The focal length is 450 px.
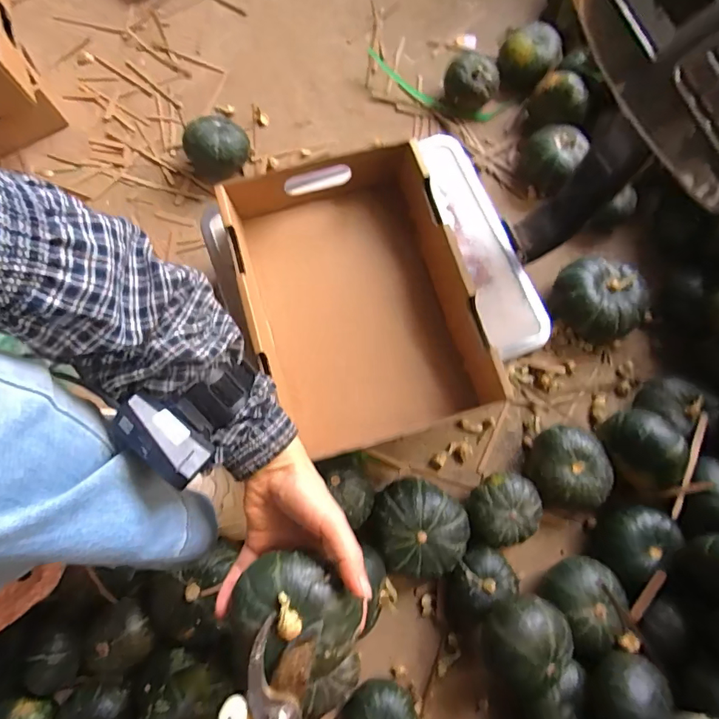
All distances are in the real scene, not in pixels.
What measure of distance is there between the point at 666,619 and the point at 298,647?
0.38 meters

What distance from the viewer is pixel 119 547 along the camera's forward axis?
0.29 metres

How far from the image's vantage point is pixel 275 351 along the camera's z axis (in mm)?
491

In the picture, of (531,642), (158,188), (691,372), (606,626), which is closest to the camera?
(531,642)

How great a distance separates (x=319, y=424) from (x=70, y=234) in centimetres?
28.8

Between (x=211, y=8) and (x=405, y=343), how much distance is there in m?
0.65

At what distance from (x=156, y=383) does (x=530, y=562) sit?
452mm

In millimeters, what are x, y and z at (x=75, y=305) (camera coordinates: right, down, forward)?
(-156, -29, 246)

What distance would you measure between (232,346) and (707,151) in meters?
0.36

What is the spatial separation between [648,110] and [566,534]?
43.5cm

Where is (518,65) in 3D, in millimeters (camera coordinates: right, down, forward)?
(228, -422, 642)

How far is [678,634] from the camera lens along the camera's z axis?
0.43m

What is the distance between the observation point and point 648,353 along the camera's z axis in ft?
1.92

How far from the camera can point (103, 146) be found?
64.6 centimetres

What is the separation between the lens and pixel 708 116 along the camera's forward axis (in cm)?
30.3

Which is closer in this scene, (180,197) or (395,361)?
(395,361)

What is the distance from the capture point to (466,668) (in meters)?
0.49

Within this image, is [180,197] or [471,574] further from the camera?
[180,197]

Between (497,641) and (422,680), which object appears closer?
(497,641)

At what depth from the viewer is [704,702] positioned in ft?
1.28

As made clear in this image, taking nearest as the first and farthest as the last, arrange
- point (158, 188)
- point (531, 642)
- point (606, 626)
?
point (531, 642) → point (606, 626) → point (158, 188)

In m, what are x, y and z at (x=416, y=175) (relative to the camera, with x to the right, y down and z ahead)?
(0.060, -0.195, 0.477)

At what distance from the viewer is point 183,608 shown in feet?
1.49
